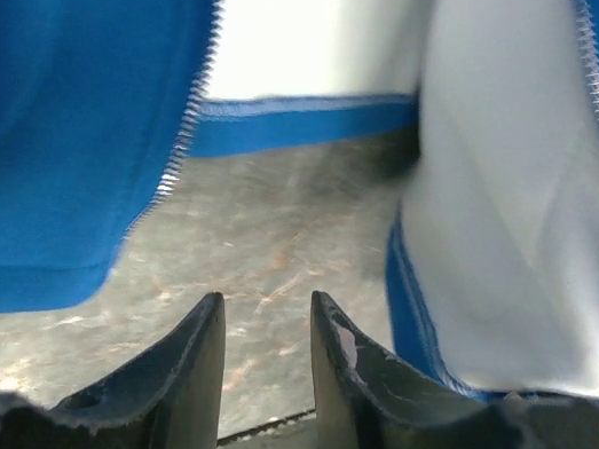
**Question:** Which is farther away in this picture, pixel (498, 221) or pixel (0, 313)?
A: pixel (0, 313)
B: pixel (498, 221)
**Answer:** B

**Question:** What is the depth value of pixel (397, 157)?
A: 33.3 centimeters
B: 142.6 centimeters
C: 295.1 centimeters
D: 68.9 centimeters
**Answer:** A

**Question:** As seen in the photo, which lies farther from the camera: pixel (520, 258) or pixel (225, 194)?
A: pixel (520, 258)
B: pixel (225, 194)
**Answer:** B

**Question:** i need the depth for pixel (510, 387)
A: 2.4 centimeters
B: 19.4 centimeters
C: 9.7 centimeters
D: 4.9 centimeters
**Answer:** B

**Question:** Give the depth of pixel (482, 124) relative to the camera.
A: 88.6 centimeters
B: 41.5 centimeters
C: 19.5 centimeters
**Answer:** C

